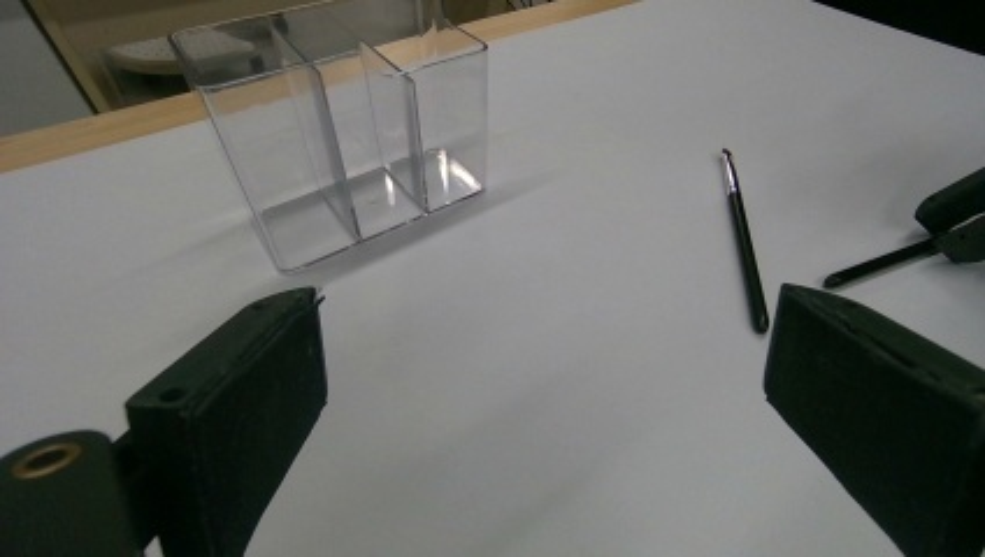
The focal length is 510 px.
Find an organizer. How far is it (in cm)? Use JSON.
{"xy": [347, 110], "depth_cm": 21.8}
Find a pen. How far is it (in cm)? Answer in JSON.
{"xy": [744, 240], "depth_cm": 27.0}
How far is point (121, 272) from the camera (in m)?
0.256
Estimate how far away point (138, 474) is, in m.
0.058
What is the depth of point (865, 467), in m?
0.074
